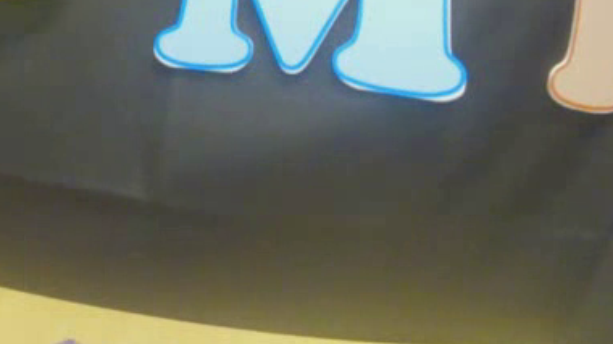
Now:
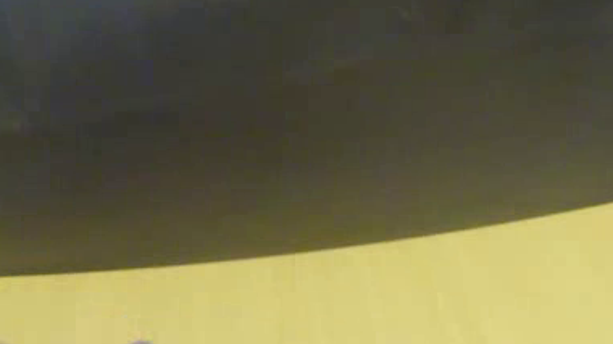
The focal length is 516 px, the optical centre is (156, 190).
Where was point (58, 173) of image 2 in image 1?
[145, 235]
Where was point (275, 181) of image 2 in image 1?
[291, 280]
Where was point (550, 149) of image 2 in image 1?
[472, 299]
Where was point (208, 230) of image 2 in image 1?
[231, 303]
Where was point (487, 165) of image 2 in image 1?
[428, 301]
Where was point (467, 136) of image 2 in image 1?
[420, 279]
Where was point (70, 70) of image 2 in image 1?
[194, 169]
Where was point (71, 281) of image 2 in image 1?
[113, 317]
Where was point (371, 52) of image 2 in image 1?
[383, 214]
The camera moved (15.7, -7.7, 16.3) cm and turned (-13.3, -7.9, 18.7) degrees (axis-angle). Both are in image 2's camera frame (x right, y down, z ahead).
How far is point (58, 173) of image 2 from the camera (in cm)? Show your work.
Match in image 1: (145, 235)
Lens distortion: too large to triangulate
Depth ≈ 45.4 cm
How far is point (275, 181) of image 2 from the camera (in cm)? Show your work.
Match in image 1: (291, 280)
Lens distortion: too large to triangulate
Depth ≈ 41.8 cm
